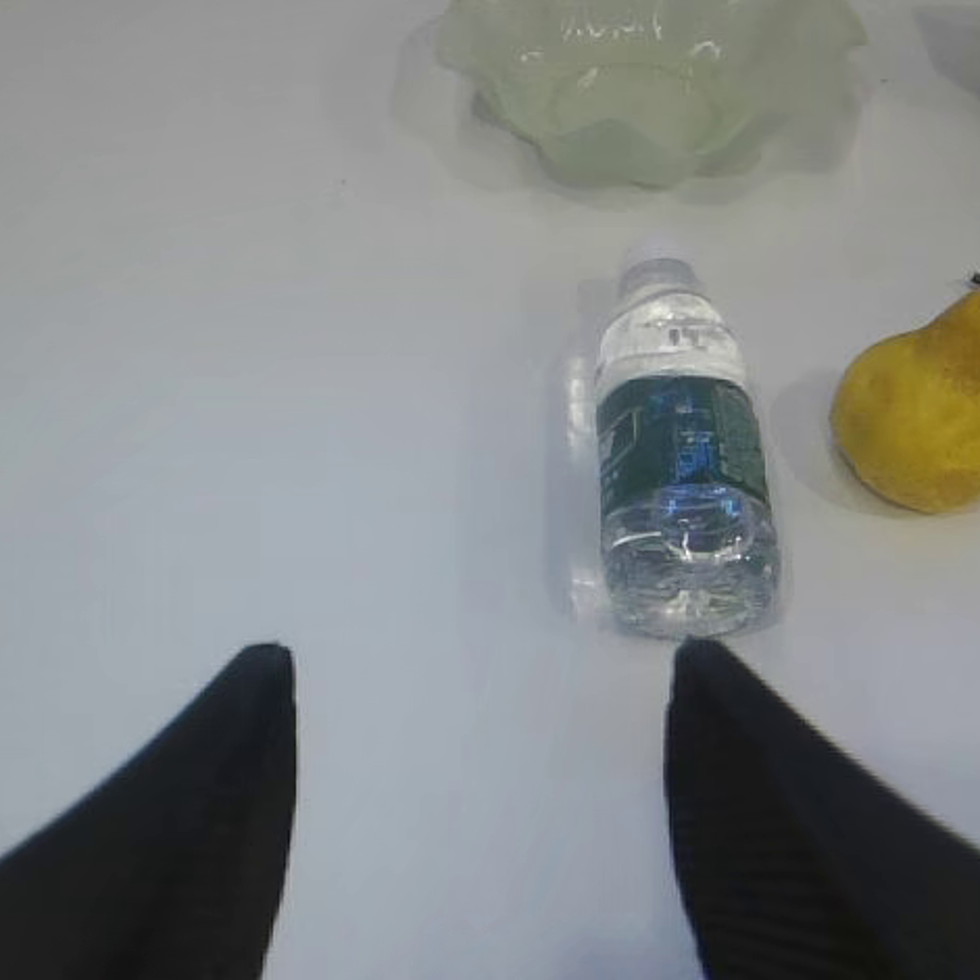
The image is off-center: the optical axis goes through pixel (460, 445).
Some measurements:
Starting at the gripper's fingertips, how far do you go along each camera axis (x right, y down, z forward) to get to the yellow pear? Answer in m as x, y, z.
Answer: (0.168, -0.045, 0.250)
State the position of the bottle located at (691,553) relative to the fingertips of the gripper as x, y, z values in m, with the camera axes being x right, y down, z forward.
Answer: (0.073, 0.004, 0.216)
